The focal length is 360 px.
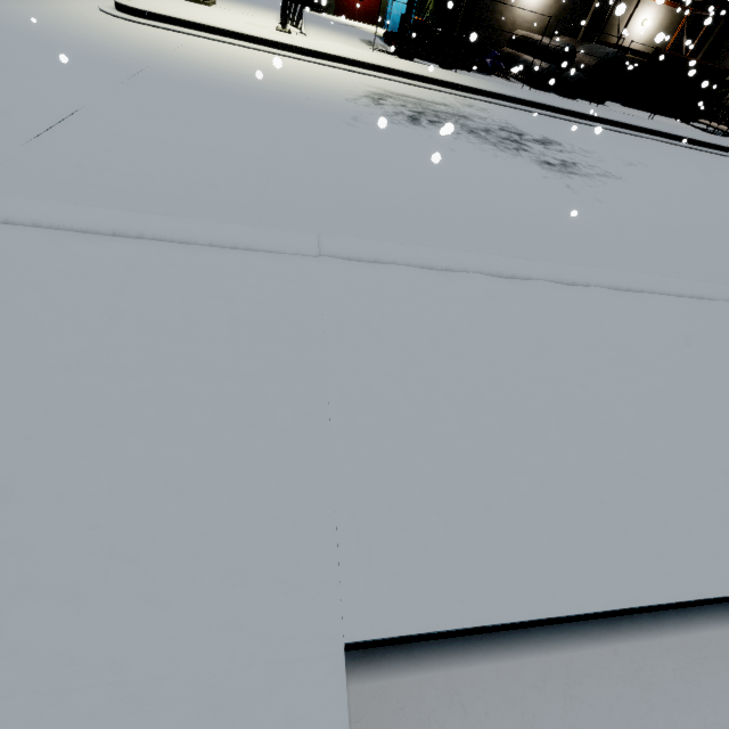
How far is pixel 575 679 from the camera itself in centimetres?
170

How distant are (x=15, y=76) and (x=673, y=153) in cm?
1722

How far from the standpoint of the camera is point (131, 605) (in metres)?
1.21

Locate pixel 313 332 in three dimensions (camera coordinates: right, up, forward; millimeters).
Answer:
(-319, 204, 2295)

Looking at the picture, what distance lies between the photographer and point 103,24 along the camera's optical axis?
8.78 metres

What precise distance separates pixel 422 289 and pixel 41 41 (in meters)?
9.15

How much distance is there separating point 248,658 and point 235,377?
1207mm

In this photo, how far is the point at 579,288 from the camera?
3.43 meters

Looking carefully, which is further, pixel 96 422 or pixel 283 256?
pixel 283 256

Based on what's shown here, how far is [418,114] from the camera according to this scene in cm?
869

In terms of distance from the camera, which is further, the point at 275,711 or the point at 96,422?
the point at 96,422

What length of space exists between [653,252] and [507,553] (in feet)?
18.7

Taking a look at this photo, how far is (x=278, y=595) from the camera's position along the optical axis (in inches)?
51.1

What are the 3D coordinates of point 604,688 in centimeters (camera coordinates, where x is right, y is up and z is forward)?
(111, -150, 169)

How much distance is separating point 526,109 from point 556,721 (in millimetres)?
15477

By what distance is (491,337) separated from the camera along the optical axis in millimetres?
2623

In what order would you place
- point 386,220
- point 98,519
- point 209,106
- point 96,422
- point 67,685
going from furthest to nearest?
point 209,106 > point 386,220 > point 96,422 > point 98,519 > point 67,685

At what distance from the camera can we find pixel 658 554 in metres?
1.71

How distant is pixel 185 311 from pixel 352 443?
4.32 ft

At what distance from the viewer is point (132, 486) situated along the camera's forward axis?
4.77 feet

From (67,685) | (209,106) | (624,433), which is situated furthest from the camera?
(209,106)

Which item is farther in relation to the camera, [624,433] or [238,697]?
[624,433]

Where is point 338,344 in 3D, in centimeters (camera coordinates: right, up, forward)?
(-16, 12, 226)
